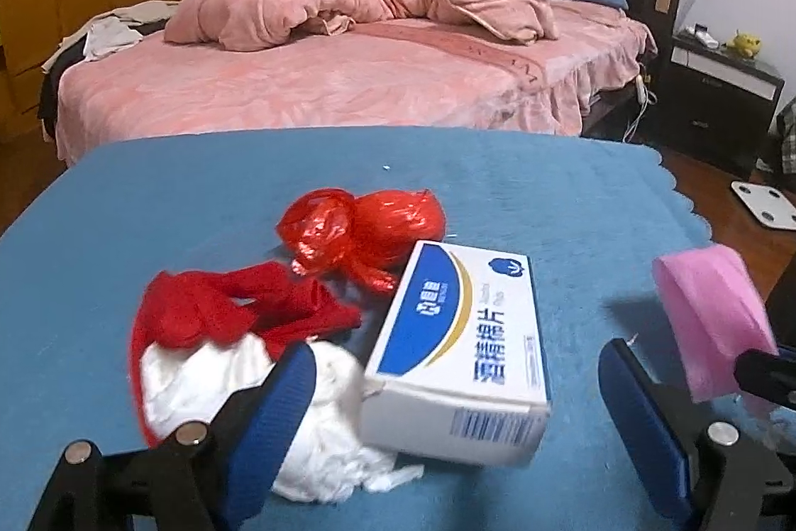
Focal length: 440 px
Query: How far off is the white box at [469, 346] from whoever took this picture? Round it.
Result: ~14 centimetres
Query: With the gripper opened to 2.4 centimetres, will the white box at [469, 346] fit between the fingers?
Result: Nope
